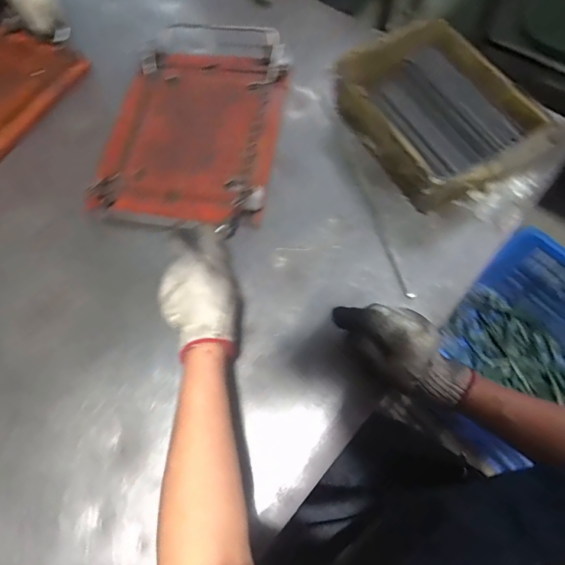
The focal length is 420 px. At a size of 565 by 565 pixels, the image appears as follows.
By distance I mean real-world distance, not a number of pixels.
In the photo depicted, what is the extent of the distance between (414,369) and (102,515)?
358 millimetres

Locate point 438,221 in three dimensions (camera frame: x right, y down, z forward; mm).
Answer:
(202, -79, 557)

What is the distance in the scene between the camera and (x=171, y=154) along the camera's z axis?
1.952 feet

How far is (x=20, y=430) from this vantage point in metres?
0.471

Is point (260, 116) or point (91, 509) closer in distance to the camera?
point (91, 509)

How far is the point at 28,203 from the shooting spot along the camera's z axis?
0.585 meters

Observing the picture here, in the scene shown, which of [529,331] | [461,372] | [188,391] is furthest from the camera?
[529,331]

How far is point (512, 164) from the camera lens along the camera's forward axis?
1.831 ft

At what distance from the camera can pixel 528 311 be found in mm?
1156

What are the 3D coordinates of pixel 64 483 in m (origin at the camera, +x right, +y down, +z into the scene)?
(-0.234, 0.215, 0.448)

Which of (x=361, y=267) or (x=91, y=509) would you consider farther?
(x=361, y=267)

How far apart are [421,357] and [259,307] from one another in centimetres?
19.3

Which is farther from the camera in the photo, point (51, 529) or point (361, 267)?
point (361, 267)

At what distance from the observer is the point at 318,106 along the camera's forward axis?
594mm

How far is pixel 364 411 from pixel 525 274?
0.829m

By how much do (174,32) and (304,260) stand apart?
1.495ft

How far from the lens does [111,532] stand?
43.3 cm

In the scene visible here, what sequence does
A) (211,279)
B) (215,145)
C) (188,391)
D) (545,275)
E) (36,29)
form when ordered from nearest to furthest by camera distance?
(188,391) < (211,279) < (215,145) < (36,29) < (545,275)

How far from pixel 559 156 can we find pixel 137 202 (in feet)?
1.797

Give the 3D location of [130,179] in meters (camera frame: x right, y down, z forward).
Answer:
(-0.217, -0.146, 0.595)

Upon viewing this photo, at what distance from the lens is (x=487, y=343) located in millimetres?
1172

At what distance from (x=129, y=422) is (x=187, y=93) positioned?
482mm

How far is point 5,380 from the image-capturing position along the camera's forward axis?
1.611ft
